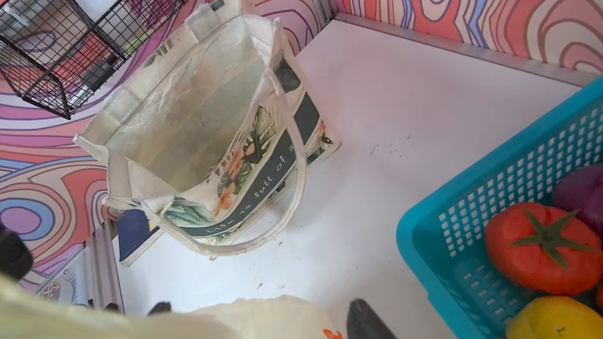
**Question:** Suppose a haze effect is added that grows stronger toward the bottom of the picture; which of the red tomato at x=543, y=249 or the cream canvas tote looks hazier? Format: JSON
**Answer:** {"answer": "the red tomato"}

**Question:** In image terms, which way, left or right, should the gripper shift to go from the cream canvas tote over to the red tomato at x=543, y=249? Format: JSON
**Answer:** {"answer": "right"}

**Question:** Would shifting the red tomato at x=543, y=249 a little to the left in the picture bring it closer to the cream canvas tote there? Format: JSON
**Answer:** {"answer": "yes"}

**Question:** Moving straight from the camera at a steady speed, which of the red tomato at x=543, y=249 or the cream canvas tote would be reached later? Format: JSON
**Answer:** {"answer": "the cream canvas tote"}

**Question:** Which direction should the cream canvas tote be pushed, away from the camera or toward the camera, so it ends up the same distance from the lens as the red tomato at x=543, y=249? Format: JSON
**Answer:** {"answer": "toward the camera"}

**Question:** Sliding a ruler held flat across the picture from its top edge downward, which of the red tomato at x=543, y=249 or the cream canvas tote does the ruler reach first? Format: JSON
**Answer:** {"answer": "the cream canvas tote"}

